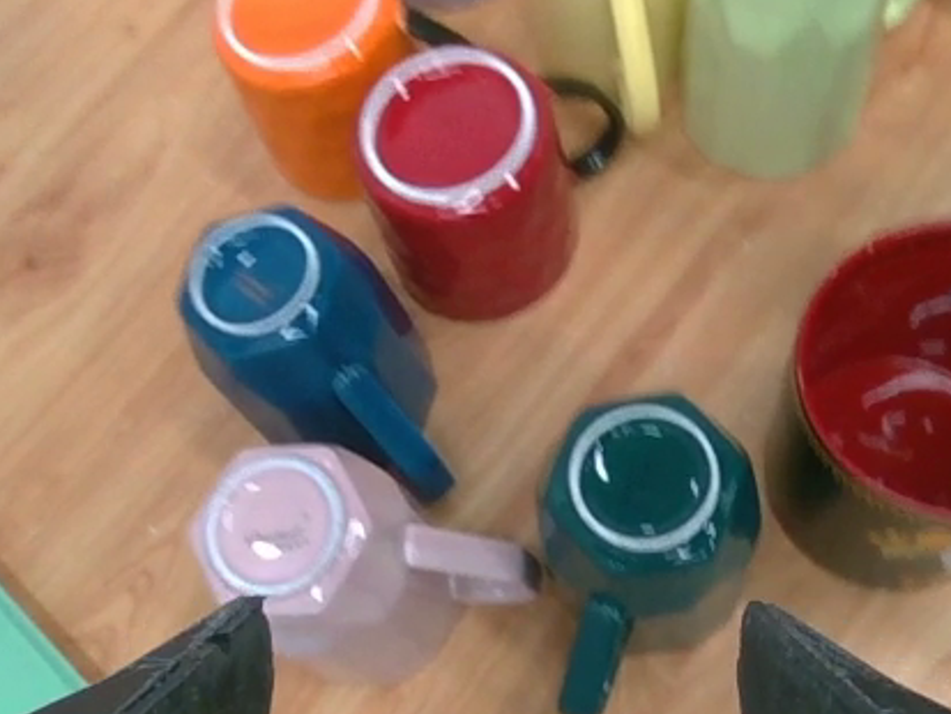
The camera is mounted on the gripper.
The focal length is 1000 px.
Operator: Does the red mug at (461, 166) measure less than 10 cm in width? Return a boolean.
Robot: true
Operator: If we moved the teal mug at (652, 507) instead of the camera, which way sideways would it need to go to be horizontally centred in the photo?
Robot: left
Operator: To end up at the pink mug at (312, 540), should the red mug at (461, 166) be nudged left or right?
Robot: left
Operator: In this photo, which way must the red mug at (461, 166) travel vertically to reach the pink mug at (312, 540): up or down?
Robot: down
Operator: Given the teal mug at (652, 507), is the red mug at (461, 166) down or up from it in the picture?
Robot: up
